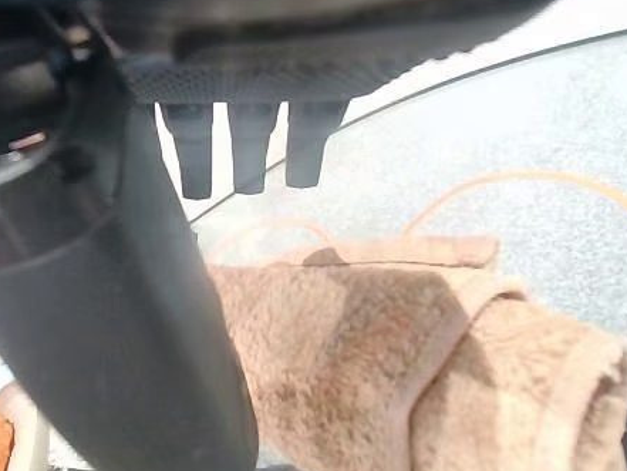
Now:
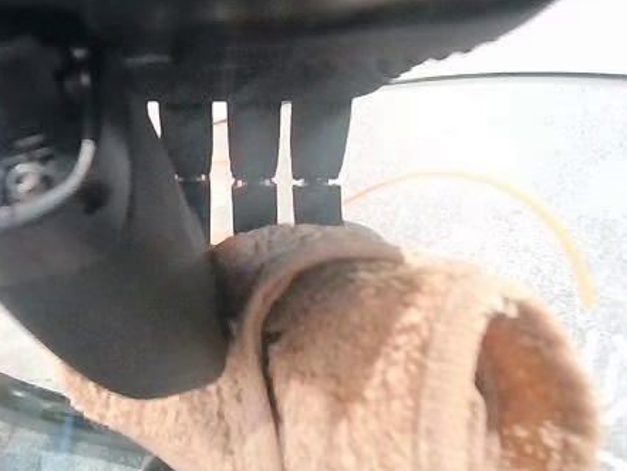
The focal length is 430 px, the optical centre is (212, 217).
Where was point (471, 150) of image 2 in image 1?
[504, 143]
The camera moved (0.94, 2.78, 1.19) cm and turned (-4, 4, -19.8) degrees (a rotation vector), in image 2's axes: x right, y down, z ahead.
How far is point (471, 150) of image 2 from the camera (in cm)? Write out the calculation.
In image 1: (504, 143)
Lens distortion: small
With the camera's turn undone = (504, 143) rotated by (4, -4, 19.8) degrees = (476, 211)
Parallax in y = 211 - 150 = 61 px
Pixels from centre = 211 - 217 = -6 px
Depth = (focal length × move down - pixels from centre × move ahead) / parallax = (430 × 2.78 - (-6) × 1.19) / 61 = (1195.4 - (-7.14)) / 61 = 1202.54 / 61 = 19.7 cm
